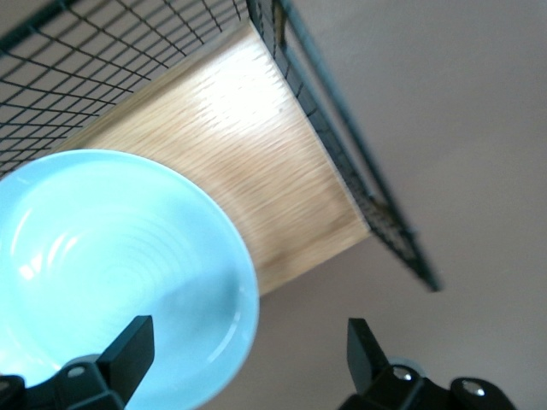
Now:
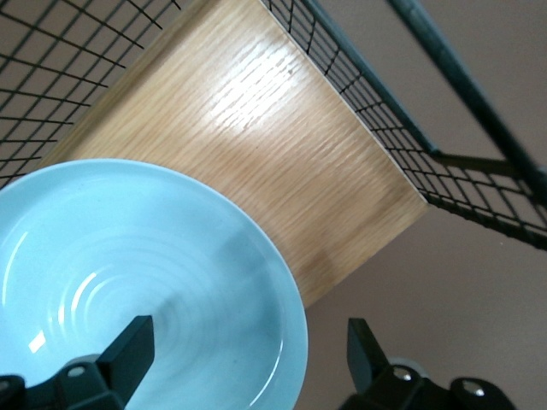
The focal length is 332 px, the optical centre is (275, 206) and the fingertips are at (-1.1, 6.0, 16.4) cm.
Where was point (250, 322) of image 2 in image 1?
[214, 298]
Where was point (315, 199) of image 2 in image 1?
[283, 212]
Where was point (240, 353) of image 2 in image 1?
[202, 323]
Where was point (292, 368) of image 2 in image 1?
[242, 339]
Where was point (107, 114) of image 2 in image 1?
[128, 113]
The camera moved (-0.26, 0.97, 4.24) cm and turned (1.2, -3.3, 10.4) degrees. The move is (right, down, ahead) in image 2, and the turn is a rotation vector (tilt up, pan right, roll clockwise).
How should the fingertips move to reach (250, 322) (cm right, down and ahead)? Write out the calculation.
In image 1: (214, 298)
Lens distortion: small
Corrected for the turn = (214, 298) rotated by (-1.2, 3.3, -10.4) degrees = (251, 313)
Shift in y = 313 - 322 = -9 px, too small to triangulate
Depth ≈ 17.6 cm
Right of the camera = (x - centre x) * depth / focal length = (250 - 275) * 17.6 / 332 = -1.3 cm
Down from the camera = (y - centre y) * depth / focal length = (322 - 206) * 17.6 / 332 = 6.1 cm
From the fingertips = (right, down, depth) - fingertips = (-1.3, 6.1, 17.6) - (-1.1, 6.0, 16.4) = (-0.2, 0.1, 1.2) cm
If I closed now, would that point be between the fingertips? maybe
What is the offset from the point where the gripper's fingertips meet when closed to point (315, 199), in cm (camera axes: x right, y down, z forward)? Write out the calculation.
In image 1: (283, 212)
Lens distortion: small
Corrected for the turn = (283, 212) rotated by (-1.2, 3.3, -10.4) degrees = (304, 216)
Shift in y = 216 - 199 = 17 px
Pixels from centre = 216 - 206 = 10 px
Depth = (focal length * move down - pixels from centre * move ahead) / shift = (332 * 0.97 - 10 * 4.24) / 17 = (322.04 - 42.4) / 17 = 279.64 / 17 = 16.4 cm
Right of the camera = (x - centre x) * depth / focal length = (315 - 275) * 16.4 / 332 = 2.0 cm
Down from the camera = (y - centre y) * depth / focal length = (199 - 206) * 16.4 / 332 = -0.3 cm
From the fingertips = (right, down, depth) - fingertips = (2.0, -0.3, 16.4) - (-1.1, 6.0, 16.4) = (3.1, -6.3, 0.0) cm
If I closed now, would that point be between the fingertips? no
